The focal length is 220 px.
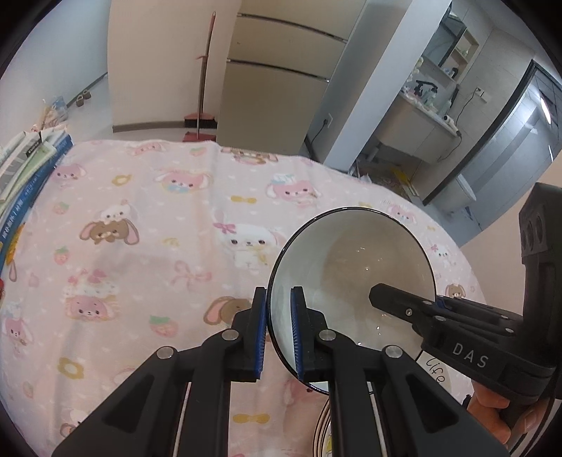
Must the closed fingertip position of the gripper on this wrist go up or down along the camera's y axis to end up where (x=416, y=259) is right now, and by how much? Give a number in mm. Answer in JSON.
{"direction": "up", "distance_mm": 19}

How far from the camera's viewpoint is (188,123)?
124.0 cm

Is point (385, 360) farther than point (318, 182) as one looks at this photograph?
No

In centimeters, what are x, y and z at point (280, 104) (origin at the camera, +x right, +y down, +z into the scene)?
(0.1, -68.6, 96.8)

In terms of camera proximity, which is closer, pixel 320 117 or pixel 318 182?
pixel 318 182

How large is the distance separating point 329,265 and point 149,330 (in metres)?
0.180

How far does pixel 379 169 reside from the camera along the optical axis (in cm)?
190.2

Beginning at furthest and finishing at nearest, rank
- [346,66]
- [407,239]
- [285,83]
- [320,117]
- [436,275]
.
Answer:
[320,117]
[346,66]
[285,83]
[436,275]
[407,239]

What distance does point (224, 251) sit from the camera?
0.238m

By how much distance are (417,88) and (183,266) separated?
2069mm

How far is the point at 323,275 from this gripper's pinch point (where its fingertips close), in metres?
0.033

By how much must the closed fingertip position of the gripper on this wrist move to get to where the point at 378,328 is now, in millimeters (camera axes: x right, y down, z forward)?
(74, 34, 10)

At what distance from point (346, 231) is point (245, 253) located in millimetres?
140

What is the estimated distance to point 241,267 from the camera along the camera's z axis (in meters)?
0.237

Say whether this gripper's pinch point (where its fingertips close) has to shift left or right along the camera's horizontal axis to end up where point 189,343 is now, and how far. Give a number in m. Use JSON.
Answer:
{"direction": "left", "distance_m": 0.087}

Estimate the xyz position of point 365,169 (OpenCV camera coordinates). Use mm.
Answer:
(770, -618, 1800)

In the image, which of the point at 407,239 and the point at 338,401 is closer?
the point at 338,401

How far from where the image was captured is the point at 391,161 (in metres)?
2.033

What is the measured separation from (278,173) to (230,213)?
114mm

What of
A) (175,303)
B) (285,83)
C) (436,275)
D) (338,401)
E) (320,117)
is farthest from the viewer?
(320,117)

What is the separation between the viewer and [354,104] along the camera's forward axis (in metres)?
1.078

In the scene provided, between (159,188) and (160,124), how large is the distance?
5.001 feet

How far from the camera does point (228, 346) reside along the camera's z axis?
0.072 m

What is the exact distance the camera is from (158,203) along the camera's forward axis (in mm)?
247

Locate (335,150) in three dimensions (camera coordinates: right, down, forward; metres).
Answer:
(0.380, -0.605, 1.390)

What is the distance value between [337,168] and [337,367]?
164.9 centimetres

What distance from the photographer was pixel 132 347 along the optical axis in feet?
0.505
